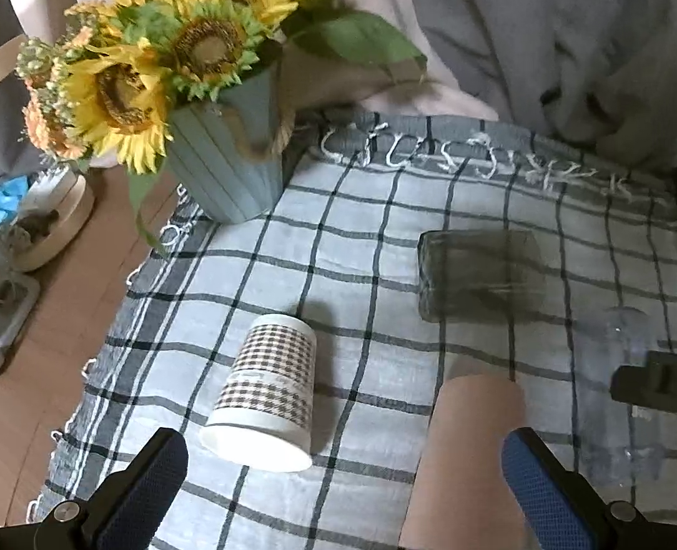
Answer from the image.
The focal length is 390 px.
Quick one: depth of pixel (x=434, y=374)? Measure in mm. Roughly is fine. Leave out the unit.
275
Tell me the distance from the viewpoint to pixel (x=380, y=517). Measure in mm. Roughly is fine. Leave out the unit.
214
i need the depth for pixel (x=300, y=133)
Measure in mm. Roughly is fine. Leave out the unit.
440
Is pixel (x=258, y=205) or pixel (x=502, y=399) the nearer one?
pixel (x=502, y=399)
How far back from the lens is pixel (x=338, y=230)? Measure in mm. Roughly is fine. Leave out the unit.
374
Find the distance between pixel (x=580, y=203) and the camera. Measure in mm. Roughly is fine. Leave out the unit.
370
